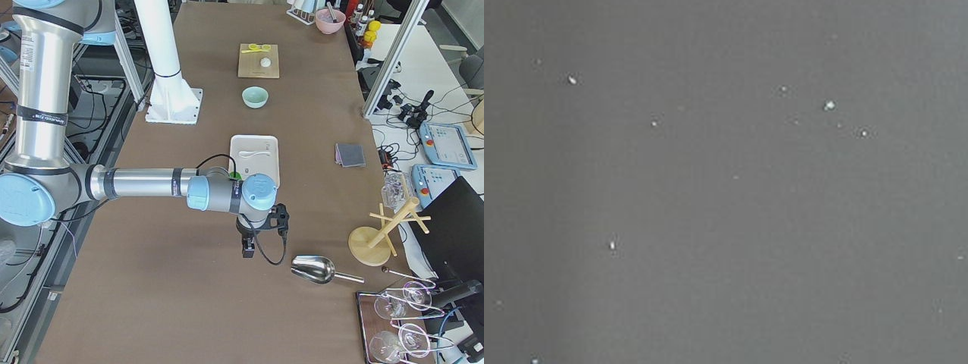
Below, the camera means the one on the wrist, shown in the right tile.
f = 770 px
> depth of pixel x=629, y=95
Options: 31 cm | 15 cm
31 cm
> depth of pixel x=818, y=297
Options: 33 cm | 65 cm
33 cm
> depth of pixel x=910, y=234
Options: 57 cm | 33 cm | 101 cm
33 cm
> depth of pixel x=705, y=271
Options: 17 cm | 32 cm | 9 cm | 5 cm
32 cm
> depth of pixel x=767, y=156
Options: 150 cm | 69 cm | 14 cm | 32 cm
32 cm
> depth of pixel x=793, y=127
Options: 31 cm | 18 cm
31 cm
> Pixel x=611, y=197 is how far from the camera?
Options: 21 cm | 31 cm | 48 cm | 74 cm
31 cm
> What's the distance between pixel x=793, y=127 and pixel x=629, y=95?
Options: 7 cm | 10 cm
7 cm
